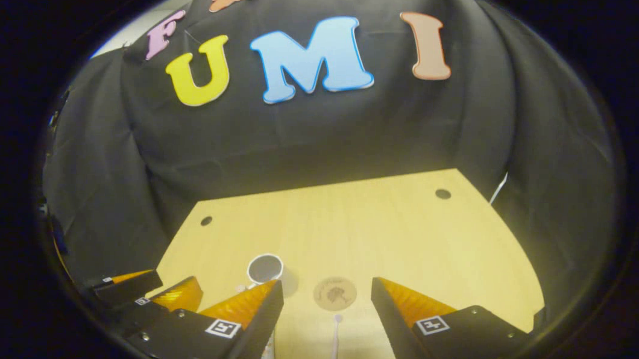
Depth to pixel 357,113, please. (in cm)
About 56.3 cm from the camera.
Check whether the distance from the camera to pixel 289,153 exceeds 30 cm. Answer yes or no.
Yes
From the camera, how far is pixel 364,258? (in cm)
41.0 cm, roughly.
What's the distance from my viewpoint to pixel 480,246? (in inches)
Roughly 12.9 in.
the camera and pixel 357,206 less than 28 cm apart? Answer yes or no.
No
